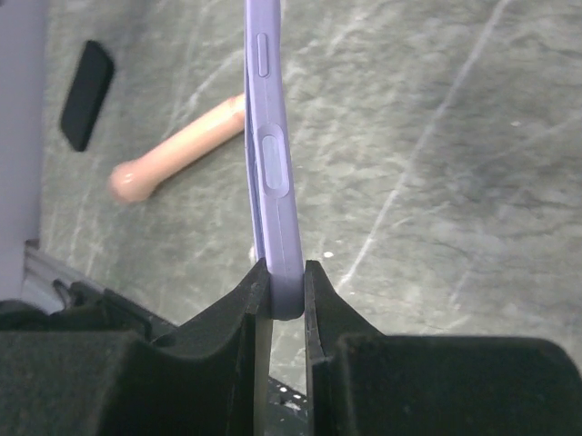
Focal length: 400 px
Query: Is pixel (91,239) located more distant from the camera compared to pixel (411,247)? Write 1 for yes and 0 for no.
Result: 1
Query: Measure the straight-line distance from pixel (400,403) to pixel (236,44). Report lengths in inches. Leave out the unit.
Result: 16.3
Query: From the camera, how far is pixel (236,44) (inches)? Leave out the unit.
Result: 15.5
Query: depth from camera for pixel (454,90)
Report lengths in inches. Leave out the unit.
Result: 10.6
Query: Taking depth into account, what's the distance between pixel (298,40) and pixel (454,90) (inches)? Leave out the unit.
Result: 5.9
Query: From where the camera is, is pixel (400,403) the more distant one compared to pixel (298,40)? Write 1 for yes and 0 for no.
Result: 0
